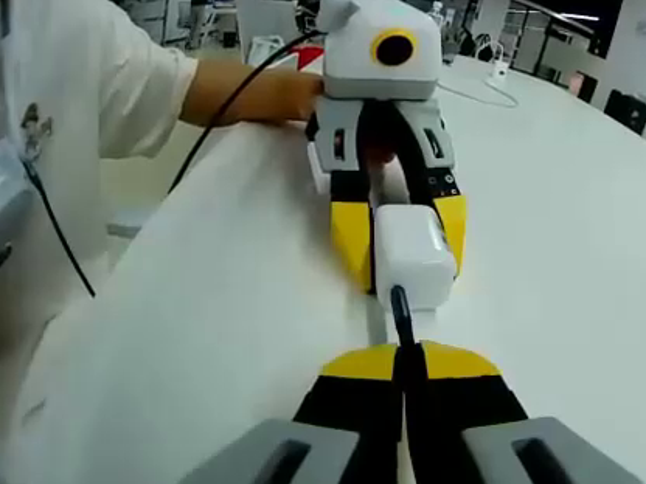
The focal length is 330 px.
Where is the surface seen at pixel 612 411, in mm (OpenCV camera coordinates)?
(138, 98, 103)

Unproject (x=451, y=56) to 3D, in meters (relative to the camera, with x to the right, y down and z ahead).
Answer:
(0.434, -0.670, 0.979)

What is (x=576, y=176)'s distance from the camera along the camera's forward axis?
1.093 feet

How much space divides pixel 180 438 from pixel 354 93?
0.23 m

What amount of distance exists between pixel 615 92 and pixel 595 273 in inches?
116.66

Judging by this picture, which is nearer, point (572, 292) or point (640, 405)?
point (640, 405)

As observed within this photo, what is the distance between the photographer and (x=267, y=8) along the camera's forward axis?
1207 mm

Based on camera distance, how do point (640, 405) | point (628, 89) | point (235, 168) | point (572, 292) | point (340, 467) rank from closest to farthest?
point (340, 467) → point (640, 405) → point (572, 292) → point (235, 168) → point (628, 89)

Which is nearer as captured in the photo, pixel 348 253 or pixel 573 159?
pixel 348 253

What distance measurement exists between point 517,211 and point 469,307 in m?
0.14

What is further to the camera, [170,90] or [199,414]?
[170,90]

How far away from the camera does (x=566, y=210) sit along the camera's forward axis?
0.26 m

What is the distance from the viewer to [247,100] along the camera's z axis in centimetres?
33.0

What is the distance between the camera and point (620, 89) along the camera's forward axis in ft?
5.97

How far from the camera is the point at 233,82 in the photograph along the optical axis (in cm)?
33.6

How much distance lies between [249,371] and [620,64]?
360.3 cm

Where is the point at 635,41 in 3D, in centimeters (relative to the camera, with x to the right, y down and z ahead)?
(272.6, -181.1, 149.6)

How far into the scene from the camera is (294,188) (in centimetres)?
24.8

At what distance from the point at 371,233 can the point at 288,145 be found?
17.2 cm

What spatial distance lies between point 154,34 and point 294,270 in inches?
222.35

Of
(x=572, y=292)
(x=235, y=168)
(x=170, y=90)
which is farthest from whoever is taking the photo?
(x=170, y=90)

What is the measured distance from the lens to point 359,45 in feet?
0.61

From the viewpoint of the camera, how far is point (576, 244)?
0.710 feet
